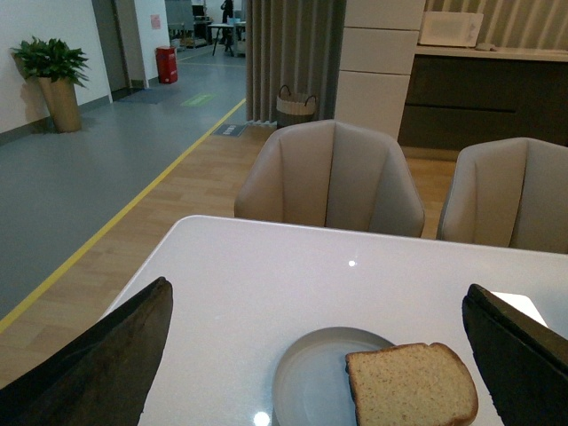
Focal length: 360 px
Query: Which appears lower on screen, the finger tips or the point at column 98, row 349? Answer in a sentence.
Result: In the photo, the point at column 98, row 349 appears lower than the finger tips.
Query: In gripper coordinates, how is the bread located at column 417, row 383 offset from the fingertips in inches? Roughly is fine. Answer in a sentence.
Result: Your fingertips get to the bread located at column 417, row 383 if you move the hand 6 in right, 13 in down and 8 in forward.
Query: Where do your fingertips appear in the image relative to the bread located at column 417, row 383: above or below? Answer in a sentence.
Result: In the image, the fingertips are above the bread located at column 417, row 383.
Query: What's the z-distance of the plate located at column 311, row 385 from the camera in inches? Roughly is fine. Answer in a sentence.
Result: The plate lies at roughly 18 in from the camera.
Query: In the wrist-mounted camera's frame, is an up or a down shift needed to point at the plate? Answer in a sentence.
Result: To be aimed dead at the plate, I should move in my camera view down.
